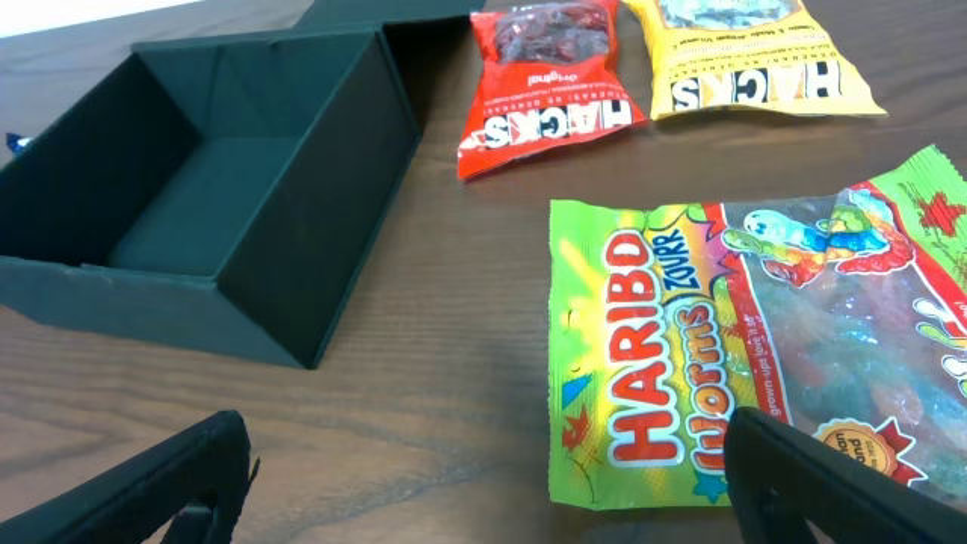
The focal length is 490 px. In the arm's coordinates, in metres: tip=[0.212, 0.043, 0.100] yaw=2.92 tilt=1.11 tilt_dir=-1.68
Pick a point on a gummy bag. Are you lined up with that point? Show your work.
Gummy bag: pixel (774, 304)
Where the gripper would land if lowered vertically: below the image
Gap right in the image ≈ 0.099 m
Gap up in the image ≈ 0.079 m
Image right, in the arm's axes = (cos(yaw), sin(yaw)) = (cos(2.92), sin(2.92)) = (-0.976, 0.220)
Image up, in the arm's axes = (-sin(yaw), cos(yaw)) = (-0.220, -0.976)
Move = gap right × image right + gap up × image up = 0.099 × (-0.976, 0.220) + 0.079 × (-0.220, -0.976) = (-0.114, -0.055) m
Goal = tip + move = (0.212, 0.043) + (-0.114, -0.055) = (0.098, -0.012) m
Length of the move = √((-0.114)² + (-0.055)²) = 0.127 m
Lined up (within 0.02 m)? 0.127 ≥ 0.02, so no
